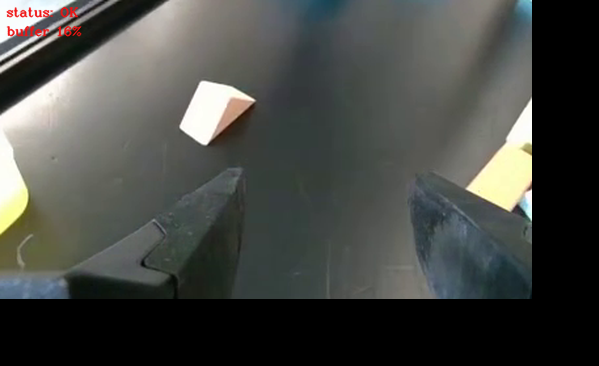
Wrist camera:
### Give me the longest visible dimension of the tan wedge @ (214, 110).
About 0.049 metres.

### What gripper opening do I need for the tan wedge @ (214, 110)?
That'd be about 0.035 metres.

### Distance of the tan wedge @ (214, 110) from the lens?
Approximately 0.318 metres.

